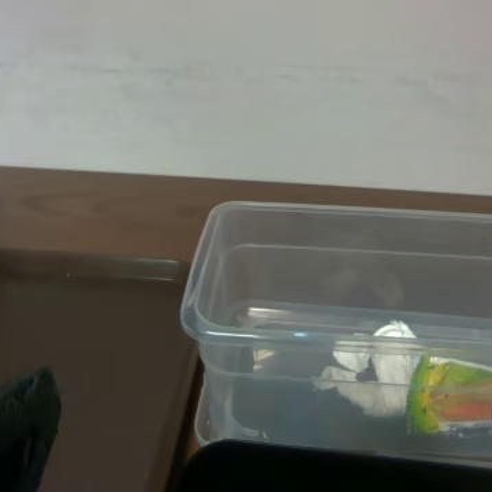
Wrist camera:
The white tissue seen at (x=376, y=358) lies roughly 0.150 m from the fingertips.
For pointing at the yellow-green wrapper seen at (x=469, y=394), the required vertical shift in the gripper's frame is down.
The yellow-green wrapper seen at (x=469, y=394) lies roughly 0.203 m from the fingertips.
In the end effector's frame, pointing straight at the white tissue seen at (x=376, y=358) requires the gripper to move down.
